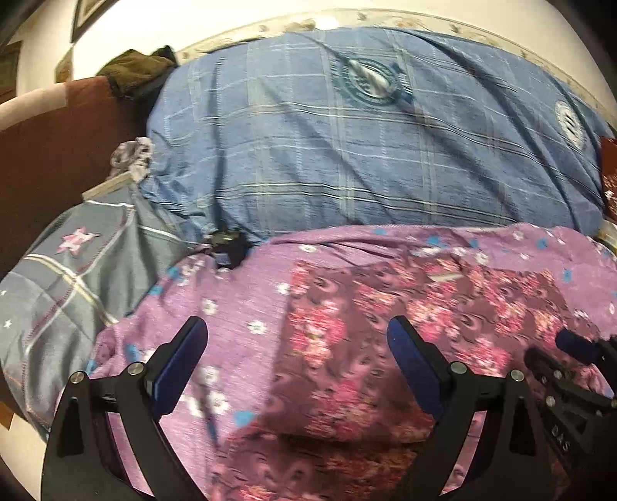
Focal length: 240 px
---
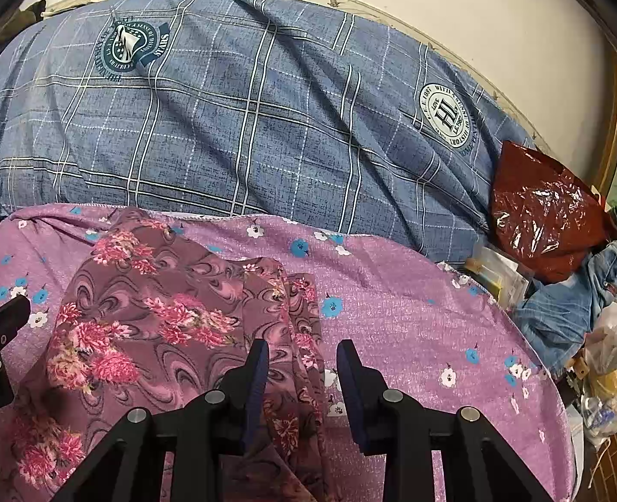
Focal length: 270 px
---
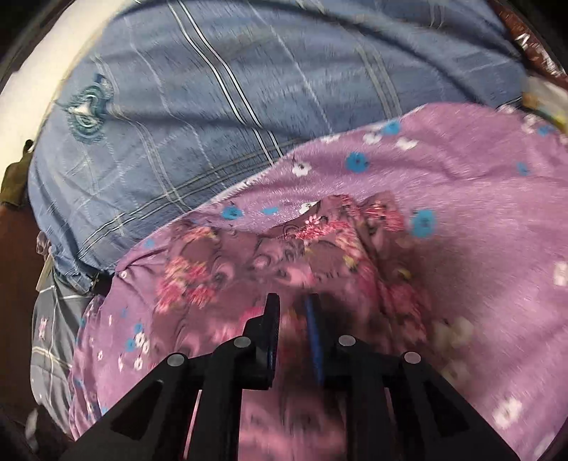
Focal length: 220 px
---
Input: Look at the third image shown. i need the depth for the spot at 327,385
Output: Roughly 6.7 centimetres
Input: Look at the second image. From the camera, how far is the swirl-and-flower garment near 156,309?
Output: Roughly 16.1 centimetres
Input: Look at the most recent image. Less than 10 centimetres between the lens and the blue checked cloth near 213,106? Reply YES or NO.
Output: NO
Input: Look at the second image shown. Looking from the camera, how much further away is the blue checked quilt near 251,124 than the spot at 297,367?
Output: Roughly 14.8 centimetres
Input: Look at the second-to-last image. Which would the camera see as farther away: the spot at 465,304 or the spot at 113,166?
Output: The spot at 465,304
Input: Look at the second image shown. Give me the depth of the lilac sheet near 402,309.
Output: Roughly 27.8 centimetres
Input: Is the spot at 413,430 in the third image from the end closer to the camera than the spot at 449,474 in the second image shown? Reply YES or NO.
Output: NO
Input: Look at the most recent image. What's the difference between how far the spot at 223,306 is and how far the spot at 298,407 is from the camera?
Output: Roughly 5.9 centimetres
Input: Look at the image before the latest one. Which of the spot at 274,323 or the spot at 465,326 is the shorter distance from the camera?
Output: The spot at 274,323
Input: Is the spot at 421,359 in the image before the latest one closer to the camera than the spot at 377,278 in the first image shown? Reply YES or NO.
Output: YES
